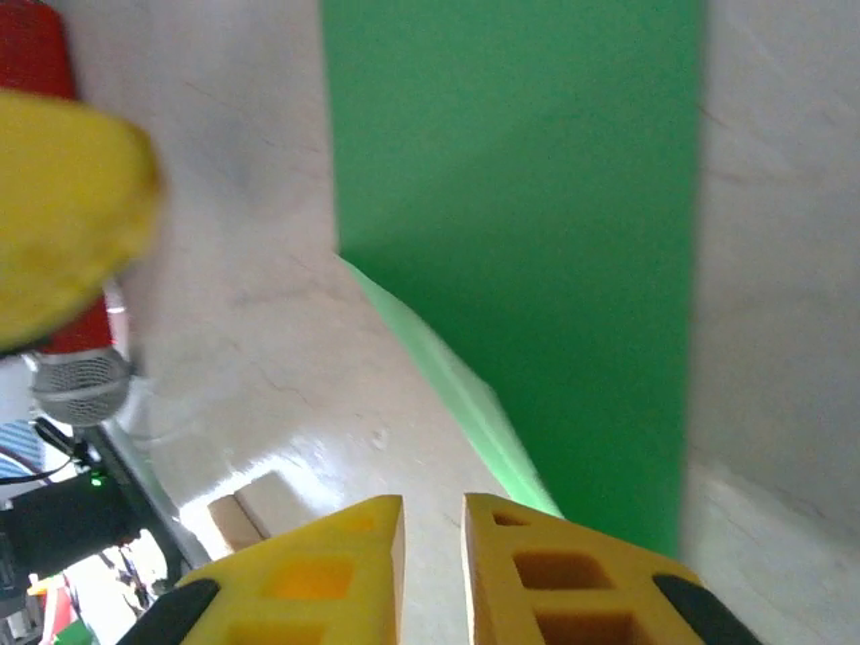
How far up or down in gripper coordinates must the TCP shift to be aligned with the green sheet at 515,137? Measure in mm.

Move 59 mm up.

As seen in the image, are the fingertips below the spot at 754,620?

No.

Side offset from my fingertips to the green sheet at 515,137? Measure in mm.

Looks like 18 mm to the right.

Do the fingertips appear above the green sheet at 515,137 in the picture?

No.

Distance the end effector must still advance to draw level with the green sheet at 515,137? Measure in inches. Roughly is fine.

I'd say 2 in.

